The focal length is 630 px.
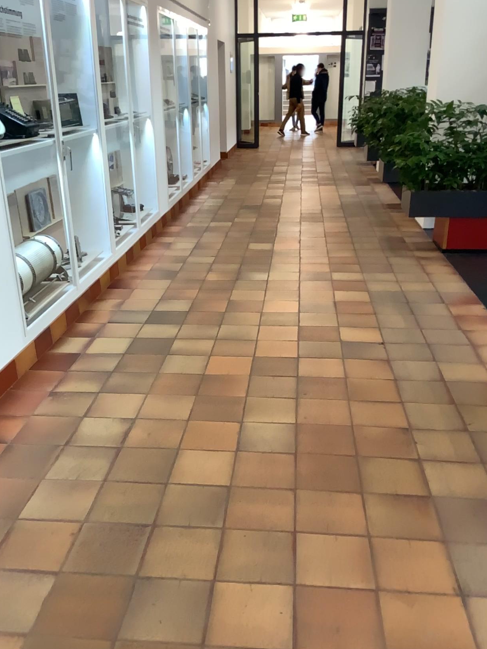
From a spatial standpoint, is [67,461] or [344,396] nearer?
[67,461]

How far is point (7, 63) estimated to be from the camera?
4.03 metres

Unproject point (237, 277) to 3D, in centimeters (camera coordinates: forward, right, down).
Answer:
(498, -5, -37)

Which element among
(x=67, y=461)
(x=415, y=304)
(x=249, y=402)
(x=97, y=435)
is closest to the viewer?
(x=67, y=461)

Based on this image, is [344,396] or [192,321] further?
[192,321]

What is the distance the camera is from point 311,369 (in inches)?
134

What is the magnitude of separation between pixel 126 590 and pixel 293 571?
53 cm

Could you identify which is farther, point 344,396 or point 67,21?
point 67,21

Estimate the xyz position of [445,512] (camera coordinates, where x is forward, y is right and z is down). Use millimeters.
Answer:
(2280, 729, 679)

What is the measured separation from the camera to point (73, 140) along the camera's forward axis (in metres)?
4.00

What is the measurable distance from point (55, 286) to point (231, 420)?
1.63m

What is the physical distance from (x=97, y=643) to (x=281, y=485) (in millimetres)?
931

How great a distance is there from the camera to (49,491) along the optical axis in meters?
2.43

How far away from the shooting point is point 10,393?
127 inches

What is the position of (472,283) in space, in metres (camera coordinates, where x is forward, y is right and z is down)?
(4.82, 1.74, -0.31)

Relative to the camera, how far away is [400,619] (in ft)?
6.01

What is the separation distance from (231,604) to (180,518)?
46 centimetres

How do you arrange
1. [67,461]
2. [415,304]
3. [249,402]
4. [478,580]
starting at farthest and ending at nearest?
[415,304]
[249,402]
[67,461]
[478,580]

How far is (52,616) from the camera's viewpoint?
6.08 feet

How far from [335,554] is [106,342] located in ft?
7.13

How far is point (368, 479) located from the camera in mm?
2477

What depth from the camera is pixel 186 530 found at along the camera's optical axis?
2.22 meters

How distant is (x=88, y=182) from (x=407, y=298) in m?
2.35
